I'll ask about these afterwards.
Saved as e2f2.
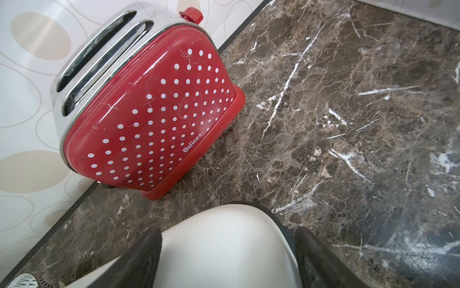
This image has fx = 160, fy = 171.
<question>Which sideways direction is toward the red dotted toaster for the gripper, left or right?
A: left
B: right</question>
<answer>A</answer>
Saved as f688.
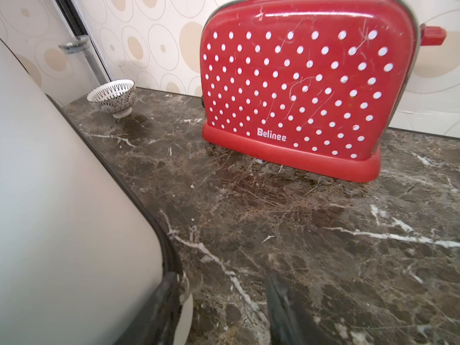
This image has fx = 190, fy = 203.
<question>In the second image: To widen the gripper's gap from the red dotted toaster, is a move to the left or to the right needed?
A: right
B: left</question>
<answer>B</answer>
